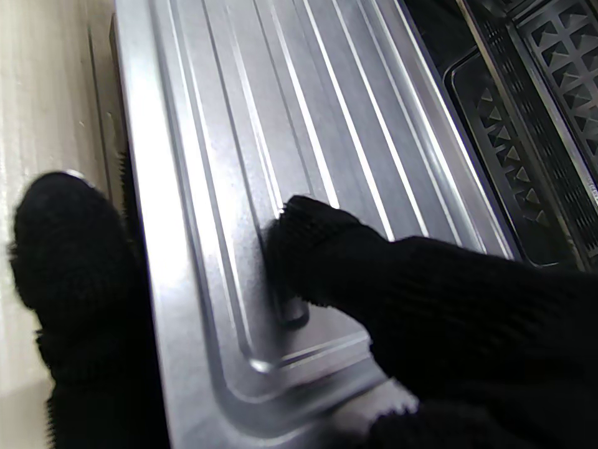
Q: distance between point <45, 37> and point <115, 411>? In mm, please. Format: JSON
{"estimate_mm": 155}

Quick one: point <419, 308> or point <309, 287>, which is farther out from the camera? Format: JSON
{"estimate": "point <309, 287>"}

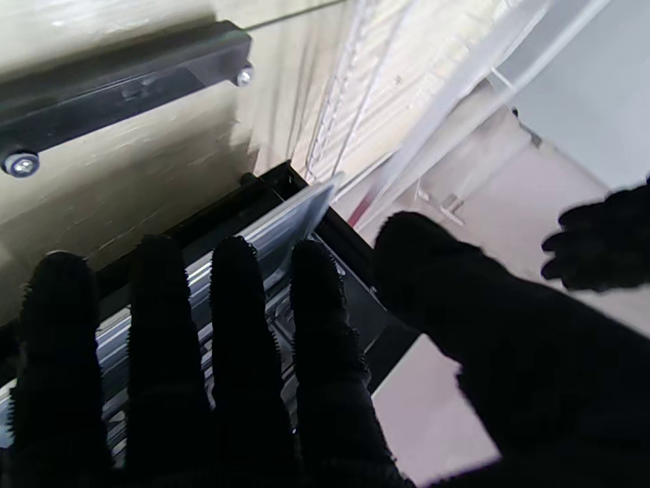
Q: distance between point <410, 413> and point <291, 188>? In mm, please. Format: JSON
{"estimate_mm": 420}

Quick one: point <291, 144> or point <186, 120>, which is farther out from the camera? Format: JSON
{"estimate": "point <291, 144>"}

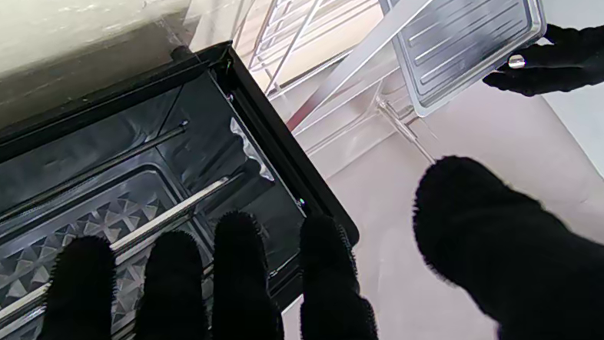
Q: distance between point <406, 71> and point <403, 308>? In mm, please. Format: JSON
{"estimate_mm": 357}

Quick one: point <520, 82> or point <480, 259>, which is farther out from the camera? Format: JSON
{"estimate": "point <520, 82>"}

